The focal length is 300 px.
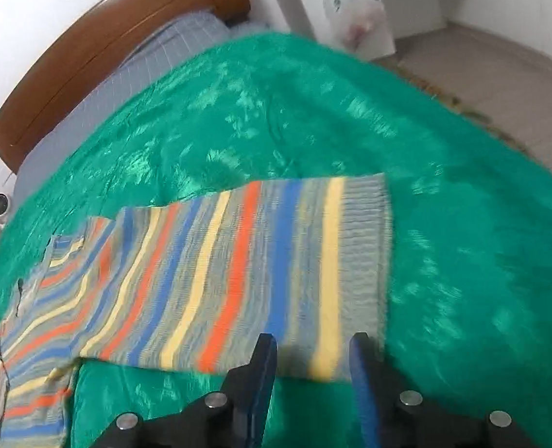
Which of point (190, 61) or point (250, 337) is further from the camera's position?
point (190, 61)

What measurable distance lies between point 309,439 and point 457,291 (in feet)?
0.284

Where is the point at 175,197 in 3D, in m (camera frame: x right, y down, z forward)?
(-0.090, -0.025, 0.260)

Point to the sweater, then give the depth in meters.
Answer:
[234, 273], 0.168 meters

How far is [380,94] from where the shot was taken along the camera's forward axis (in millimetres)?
245

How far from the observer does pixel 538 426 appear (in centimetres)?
5.8

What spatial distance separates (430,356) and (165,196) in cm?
25.2

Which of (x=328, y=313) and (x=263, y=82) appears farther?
(x=263, y=82)

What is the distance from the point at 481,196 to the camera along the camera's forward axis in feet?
0.435

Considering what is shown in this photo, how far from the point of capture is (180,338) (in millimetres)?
158

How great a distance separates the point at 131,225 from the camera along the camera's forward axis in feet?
0.823

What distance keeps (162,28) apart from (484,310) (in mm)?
1713

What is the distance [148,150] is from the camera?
1.304 ft

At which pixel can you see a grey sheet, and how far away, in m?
(137, 74), 1.155 m

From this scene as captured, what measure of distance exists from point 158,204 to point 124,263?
0.064 meters

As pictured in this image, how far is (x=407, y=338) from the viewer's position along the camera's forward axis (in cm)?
10.6

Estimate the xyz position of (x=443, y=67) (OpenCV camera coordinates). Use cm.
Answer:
(85.4, -88.3, 128.8)

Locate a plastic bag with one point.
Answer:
[355,6]

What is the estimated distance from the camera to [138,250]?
237 millimetres

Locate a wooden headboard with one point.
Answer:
(112,30)
